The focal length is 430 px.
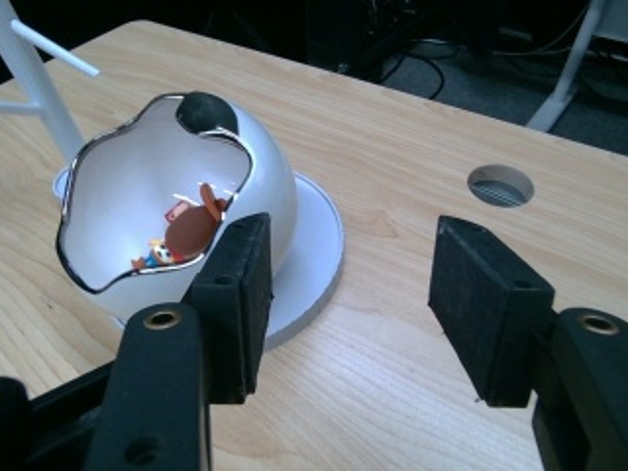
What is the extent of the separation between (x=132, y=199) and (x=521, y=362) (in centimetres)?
26.1

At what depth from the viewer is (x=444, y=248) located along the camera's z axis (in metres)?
0.099

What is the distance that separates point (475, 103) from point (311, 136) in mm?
1308

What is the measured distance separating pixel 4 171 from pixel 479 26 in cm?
144.7

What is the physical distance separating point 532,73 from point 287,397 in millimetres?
1749

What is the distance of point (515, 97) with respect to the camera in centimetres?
150.8

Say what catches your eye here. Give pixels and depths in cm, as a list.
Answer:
- white egg-shaped shell [265,197]: 20.2 cm

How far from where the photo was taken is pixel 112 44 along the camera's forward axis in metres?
0.551

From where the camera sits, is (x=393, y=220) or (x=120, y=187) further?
(x=393, y=220)

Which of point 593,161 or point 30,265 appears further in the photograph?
point 593,161

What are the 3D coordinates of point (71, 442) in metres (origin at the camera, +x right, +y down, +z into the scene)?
(-0.035, 0.030, 0.061)

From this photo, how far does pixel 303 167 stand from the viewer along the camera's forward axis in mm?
362

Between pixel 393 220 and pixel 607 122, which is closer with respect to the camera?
pixel 393 220

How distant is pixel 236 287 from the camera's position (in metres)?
0.075

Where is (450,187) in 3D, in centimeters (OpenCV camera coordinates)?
(10.8, -3.8, 33.5)

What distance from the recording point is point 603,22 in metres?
1.251

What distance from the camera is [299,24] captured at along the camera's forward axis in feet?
4.733

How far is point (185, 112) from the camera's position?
21.3 cm
